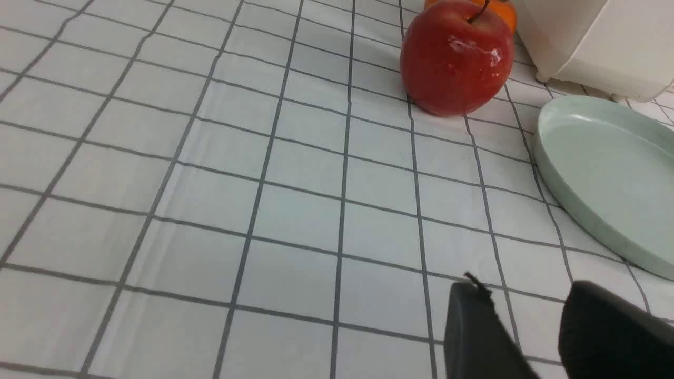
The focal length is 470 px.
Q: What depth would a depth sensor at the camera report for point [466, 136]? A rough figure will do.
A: roughly 349 millimetres
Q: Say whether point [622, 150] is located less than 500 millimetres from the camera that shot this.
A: yes
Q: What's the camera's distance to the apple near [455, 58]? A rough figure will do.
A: roughly 308 millimetres
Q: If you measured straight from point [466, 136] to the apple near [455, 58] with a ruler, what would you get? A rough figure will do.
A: roughly 63 millimetres
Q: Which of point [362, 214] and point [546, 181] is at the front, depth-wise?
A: point [362, 214]
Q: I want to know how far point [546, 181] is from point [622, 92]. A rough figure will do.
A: roughly 175 millimetres
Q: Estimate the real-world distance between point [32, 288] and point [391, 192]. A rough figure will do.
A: roughly 183 millimetres
